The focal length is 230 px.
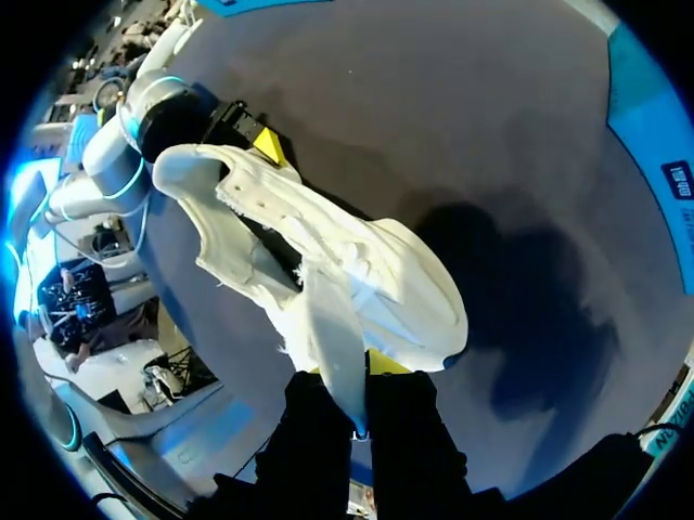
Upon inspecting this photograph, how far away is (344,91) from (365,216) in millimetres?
137

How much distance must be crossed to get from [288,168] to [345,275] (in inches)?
5.46

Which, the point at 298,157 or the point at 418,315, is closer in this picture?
the point at 418,315

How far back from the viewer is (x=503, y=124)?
147 millimetres

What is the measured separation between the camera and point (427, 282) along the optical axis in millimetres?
131

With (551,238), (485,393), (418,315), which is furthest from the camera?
(485,393)

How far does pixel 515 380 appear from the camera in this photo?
17.8 centimetres

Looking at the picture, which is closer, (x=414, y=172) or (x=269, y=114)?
(x=414, y=172)

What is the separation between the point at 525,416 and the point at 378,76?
0.41 meters

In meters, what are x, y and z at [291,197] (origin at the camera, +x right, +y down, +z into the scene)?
(-0.046, -0.045, 0.139)

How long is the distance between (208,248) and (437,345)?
0.18 m

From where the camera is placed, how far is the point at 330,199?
0.675ft

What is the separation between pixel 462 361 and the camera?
0.19m

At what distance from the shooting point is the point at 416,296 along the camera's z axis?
0.13 m

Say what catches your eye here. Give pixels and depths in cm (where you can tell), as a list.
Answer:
- tongue (335, 347)
- shoe (324, 238): 12.8 cm

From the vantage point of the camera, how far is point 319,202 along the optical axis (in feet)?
0.46

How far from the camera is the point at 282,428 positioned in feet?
0.20

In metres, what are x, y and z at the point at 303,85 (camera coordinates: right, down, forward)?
(-0.067, -0.206, 0.192)
